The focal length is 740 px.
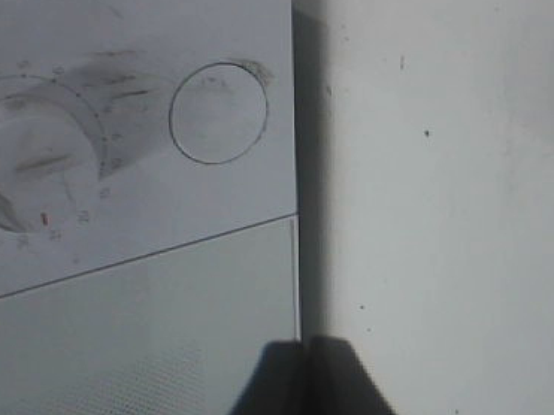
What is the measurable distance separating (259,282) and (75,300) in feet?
0.23

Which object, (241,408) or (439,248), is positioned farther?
(439,248)

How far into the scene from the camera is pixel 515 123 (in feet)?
0.61

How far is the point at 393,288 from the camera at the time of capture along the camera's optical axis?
26.2 centimetres

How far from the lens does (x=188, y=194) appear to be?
257 mm

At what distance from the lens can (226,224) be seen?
0.883ft

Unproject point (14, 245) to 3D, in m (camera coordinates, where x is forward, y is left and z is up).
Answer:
(0.237, 0.082, -0.012)

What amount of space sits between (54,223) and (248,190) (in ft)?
0.24

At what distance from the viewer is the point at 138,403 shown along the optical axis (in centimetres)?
28.5

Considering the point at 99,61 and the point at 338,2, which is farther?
the point at 338,2

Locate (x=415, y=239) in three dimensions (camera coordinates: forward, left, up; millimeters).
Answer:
(241, -45, -10)

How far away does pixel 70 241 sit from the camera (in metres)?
0.24

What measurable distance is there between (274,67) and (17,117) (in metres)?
0.09

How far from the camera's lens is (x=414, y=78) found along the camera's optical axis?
222 millimetres

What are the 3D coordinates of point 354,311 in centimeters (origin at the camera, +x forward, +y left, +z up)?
(29.4, -3.1, -4.1)

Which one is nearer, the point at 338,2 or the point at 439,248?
the point at 439,248

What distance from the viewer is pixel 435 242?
23.1cm

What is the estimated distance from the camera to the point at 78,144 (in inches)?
8.48

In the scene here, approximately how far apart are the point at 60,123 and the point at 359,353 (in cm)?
15.2

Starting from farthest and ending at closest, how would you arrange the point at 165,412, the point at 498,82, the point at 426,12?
the point at 165,412 > the point at 426,12 > the point at 498,82

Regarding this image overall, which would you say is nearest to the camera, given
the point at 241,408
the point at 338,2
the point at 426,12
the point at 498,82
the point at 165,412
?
the point at 241,408

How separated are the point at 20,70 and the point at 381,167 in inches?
4.60
